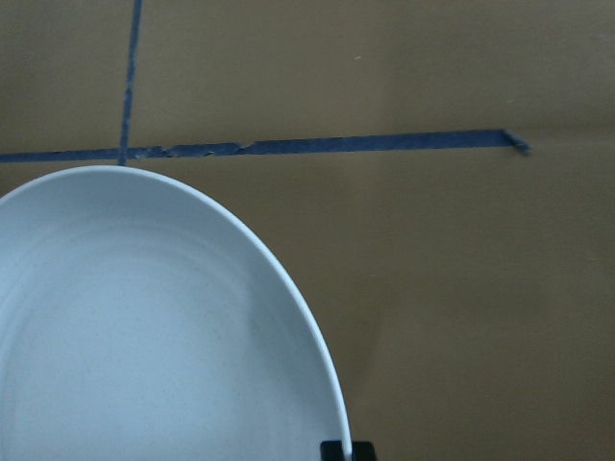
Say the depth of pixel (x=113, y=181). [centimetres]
18.7 cm
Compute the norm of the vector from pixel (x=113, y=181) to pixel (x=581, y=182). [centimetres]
22.5 cm
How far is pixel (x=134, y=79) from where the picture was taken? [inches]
15.1 in
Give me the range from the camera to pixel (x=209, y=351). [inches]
7.4 in
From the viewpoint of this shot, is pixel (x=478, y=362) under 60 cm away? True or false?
true
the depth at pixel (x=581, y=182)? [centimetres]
22.7 cm
